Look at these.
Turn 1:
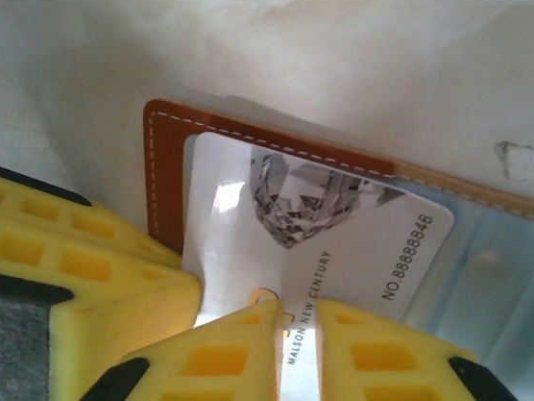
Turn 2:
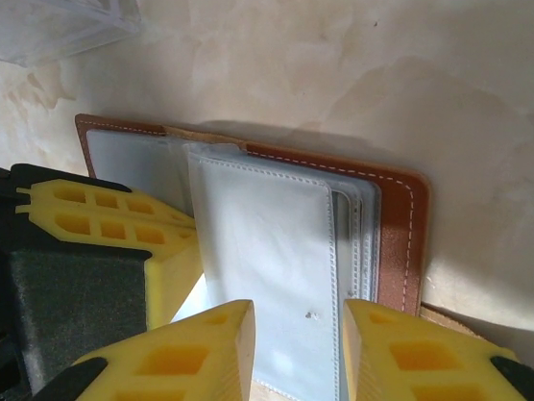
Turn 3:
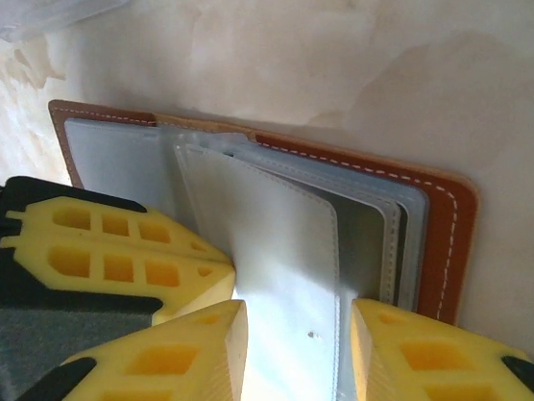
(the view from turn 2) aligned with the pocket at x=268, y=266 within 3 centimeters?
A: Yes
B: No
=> A
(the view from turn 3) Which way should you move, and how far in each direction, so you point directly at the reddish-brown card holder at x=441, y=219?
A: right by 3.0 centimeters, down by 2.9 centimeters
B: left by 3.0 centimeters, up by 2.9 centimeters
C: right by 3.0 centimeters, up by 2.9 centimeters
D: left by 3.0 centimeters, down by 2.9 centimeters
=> C
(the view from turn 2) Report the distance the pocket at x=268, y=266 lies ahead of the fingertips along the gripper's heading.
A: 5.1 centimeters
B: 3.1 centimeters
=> B
